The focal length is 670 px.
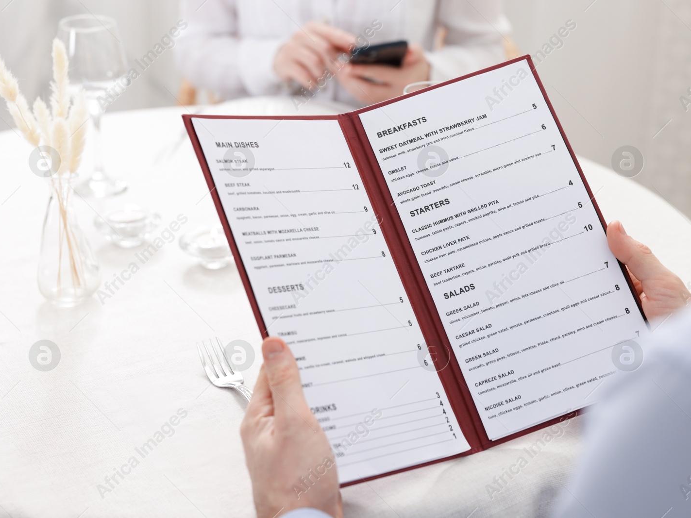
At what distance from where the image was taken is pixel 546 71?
2614mm

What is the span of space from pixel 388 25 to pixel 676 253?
1025 mm

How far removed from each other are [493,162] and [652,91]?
2226 millimetres

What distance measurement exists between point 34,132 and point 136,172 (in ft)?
1.17

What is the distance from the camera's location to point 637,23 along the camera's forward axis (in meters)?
2.52

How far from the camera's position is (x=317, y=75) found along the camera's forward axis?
5.01 ft

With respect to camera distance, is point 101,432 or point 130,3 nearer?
point 101,432

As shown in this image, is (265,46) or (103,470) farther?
(265,46)

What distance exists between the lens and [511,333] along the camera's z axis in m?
0.68

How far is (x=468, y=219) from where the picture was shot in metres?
0.70

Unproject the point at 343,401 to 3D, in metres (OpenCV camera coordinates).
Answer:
(0.00, 0.13, 0.62)

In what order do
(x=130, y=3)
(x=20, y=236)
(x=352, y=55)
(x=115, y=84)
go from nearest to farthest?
(x=20, y=236) → (x=115, y=84) → (x=352, y=55) → (x=130, y=3)

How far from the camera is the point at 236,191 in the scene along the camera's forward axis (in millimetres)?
637

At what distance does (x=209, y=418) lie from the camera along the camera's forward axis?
2.28 ft

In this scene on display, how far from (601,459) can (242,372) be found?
1.43ft

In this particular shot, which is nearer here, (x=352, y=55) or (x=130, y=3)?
(x=352, y=55)

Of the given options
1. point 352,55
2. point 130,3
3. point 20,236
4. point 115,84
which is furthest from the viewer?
point 130,3

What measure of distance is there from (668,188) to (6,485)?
8.83 feet

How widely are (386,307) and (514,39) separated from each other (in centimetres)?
231

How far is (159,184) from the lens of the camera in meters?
1.15

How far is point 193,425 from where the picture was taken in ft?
2.24

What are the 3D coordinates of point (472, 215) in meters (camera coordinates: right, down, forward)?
(0.13, -0.05, 0.70)

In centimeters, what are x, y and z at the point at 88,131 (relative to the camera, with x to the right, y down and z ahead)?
(-51, -25, 131)
